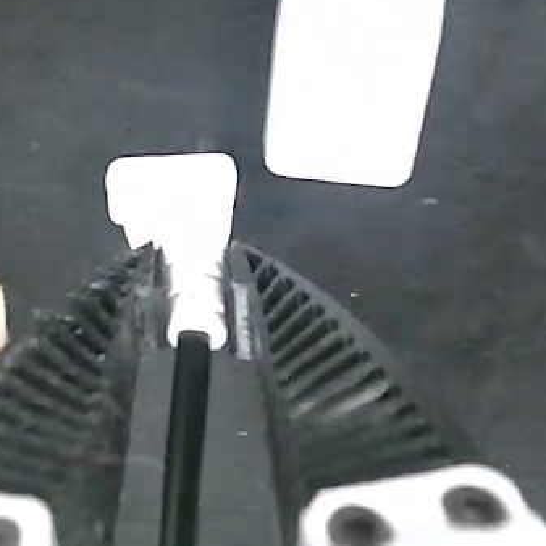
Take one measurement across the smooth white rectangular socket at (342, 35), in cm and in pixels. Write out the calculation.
Actual size ≈ 3.1 cm
Opposite edges: (277, 27), (439, 49)
Size in the image = √((439 - 277)² + (49 - 27)²) = 163 px
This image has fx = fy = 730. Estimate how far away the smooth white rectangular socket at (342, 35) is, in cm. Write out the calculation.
Distance = focal length · actual size / size in the image = 730 · 3.1 / 163 = 13.9 cm
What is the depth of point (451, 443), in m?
0.084
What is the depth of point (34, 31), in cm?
15.8
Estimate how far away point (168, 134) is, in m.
0.169
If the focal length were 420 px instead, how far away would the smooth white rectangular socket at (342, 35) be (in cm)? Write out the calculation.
Distance = focal length · actual size / size in the image = 420 · 3.1 / 163 = 8.0 cm
